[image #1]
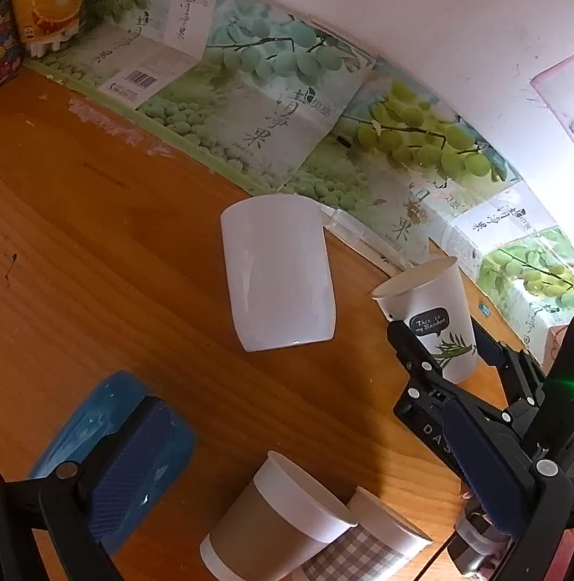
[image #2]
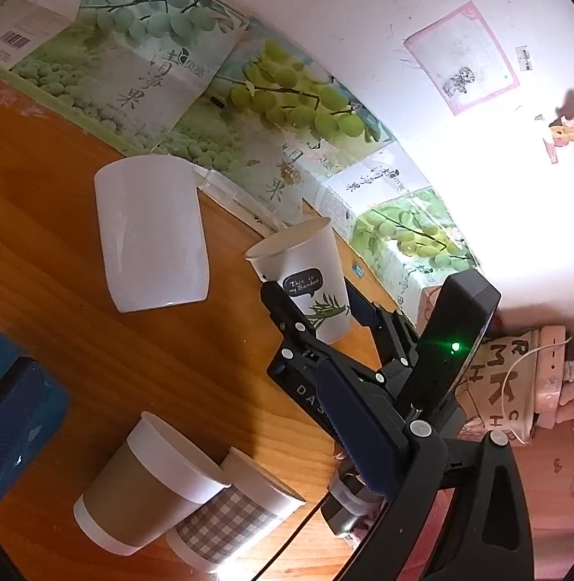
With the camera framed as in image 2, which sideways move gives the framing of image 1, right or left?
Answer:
left
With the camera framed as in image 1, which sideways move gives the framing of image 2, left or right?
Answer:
right
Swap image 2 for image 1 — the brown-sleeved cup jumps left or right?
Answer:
right
